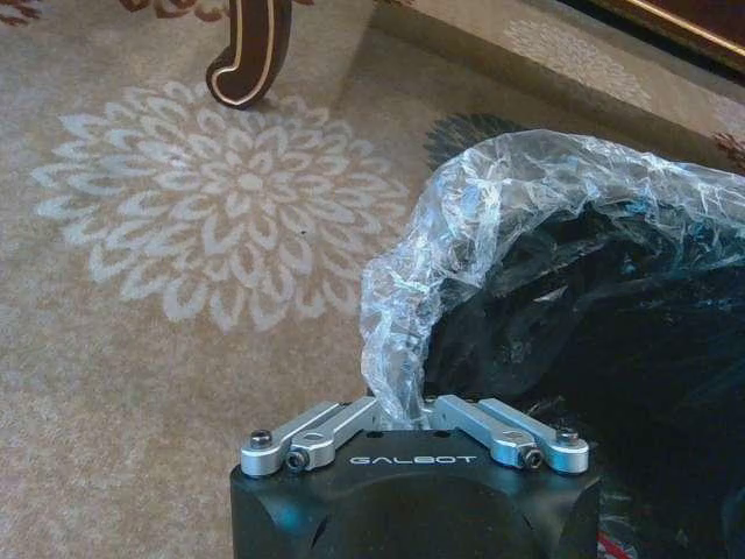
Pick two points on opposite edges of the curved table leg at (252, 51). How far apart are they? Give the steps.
True size ~ 7.3 cm
Edges: (230, 44), (283, 61)
Size in the image = sqrt((283 - 230)**2 + (61 - 44)**2) = 56 px
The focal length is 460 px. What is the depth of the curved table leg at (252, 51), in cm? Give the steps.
Distance = focal length * true size / size in the image = 460 * 7.3 / 56 = 60.0 cm
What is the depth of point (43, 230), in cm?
47.1
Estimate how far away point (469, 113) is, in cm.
90.7
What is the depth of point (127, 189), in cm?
53.5
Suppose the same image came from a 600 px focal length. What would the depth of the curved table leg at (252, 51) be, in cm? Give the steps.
Distance = focal length * true size / size in the image = 600 * 7.3 / 56 = 78.2 cm
